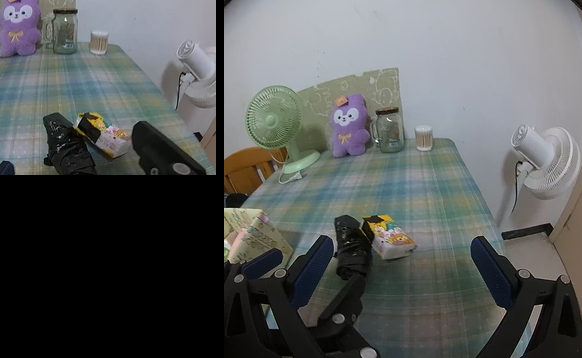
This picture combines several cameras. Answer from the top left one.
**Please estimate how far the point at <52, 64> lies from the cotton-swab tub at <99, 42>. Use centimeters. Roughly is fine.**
17 centimeters.

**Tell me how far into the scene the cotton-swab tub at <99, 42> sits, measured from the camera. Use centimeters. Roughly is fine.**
52 centimeters.

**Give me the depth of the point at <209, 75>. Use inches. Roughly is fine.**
24 inches.

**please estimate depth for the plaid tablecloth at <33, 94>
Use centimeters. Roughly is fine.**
31 centimeters.

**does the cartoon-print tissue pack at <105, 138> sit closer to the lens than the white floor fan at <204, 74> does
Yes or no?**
Yes.

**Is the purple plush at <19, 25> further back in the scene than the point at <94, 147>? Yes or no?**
Yes.

